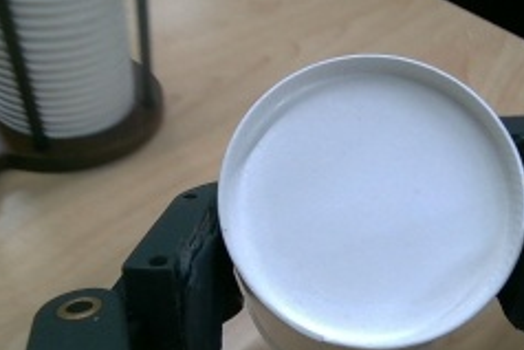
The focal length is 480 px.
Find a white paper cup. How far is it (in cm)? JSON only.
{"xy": [373, 183], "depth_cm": 9.2}
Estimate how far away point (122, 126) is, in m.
0.265
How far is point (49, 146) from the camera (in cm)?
24.5
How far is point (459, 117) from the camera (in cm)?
9.5
